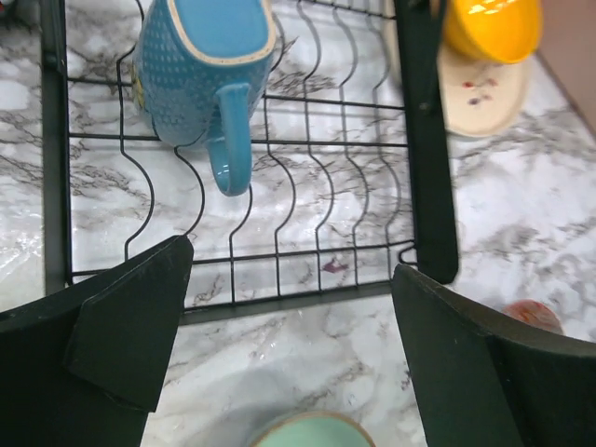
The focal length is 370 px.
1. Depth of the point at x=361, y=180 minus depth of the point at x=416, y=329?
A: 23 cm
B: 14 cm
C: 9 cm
A
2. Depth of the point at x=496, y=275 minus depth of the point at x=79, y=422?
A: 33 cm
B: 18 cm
A
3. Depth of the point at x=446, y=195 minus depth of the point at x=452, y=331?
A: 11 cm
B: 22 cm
B
